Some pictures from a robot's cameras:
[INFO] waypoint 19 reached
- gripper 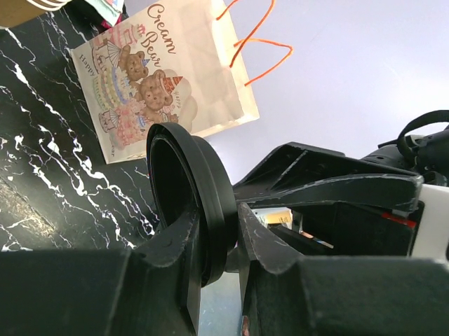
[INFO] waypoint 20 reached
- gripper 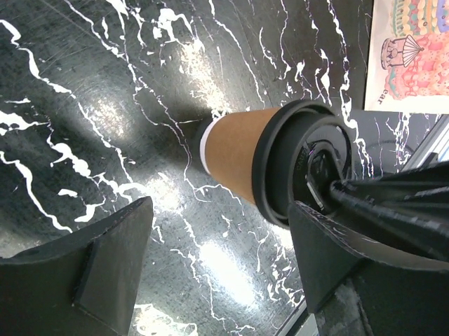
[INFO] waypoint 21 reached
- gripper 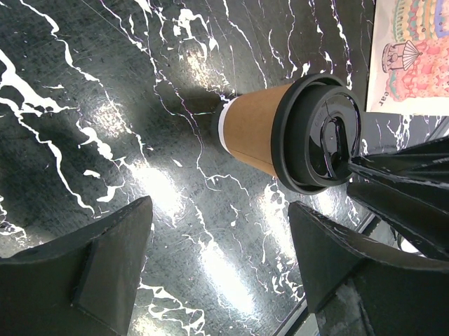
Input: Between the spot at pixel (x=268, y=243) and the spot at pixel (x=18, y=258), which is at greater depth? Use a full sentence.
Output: Looking at the spot at pixel (x=268, y=243) and the spot at pixel (x=18, y=258), the one further back is the spot at pixel (x=268, y=243).
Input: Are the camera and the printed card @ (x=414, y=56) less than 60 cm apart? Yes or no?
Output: Yes
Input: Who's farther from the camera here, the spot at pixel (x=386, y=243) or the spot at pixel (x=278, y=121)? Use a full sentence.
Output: Between the spot at pixel (x=386, y=243) and the spot at pixel (x=278, y=121), the greater distance from the camera belongs to the spot at pixel (x=386, y=243).
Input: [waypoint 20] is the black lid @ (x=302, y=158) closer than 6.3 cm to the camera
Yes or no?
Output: No
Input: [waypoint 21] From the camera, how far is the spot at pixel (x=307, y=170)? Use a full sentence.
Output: The image puts the spot at pixel (x=307, y=170) at a depth of 18 cm.
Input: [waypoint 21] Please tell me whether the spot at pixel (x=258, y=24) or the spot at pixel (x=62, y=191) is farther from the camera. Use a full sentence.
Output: Of the spot at pixel (x=258, y=24) and the spot at pixel (x=62, y=191), the one with the larger depth is the spot at pixel (x=258, y=24).
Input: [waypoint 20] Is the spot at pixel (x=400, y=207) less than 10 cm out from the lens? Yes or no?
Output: No
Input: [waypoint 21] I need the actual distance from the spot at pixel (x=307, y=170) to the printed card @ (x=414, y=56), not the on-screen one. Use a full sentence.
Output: The actual distance between the spot at pixel (x=307, y=170) and the printed card @ (x=414, y=56) is close to 28 cm.
